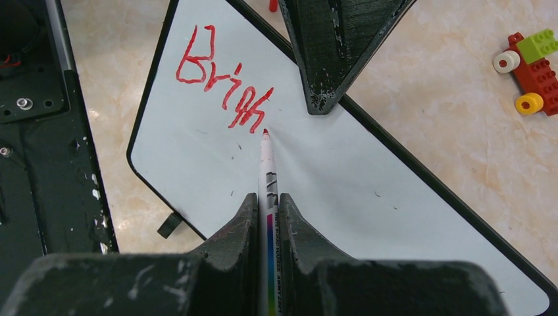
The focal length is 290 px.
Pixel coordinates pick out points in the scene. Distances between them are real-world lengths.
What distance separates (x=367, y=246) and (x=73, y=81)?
1.165ft

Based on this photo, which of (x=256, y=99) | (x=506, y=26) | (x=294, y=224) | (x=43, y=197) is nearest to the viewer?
(x=294, y=224)

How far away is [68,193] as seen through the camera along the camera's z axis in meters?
0.302

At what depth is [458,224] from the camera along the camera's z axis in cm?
16.2

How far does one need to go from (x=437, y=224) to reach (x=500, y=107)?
323 millimetres

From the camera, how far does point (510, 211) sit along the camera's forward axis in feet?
1.202

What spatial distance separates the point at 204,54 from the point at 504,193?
0.406 m

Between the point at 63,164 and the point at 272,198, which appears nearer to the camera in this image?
the point at 272,198

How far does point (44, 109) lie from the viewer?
30.5 centimetres

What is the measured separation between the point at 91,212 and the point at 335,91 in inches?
11.51

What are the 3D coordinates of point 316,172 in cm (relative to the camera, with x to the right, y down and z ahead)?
(2.5, 0.9, 19.1)

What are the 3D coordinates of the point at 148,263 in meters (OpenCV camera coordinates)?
(-0.016, 0.012, 0.034)

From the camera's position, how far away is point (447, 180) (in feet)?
1.185

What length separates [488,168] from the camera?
1.218 feet

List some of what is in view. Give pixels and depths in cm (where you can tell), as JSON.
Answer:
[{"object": "board", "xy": [369, 191], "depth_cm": 17.9}, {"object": "writing", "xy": [228, 94], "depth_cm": 19.4}, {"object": "thin white marker", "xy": [268, 168]}]

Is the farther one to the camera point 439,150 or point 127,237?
point 439,150

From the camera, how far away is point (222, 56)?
182 millimetres

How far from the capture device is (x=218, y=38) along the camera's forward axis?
17.8cm
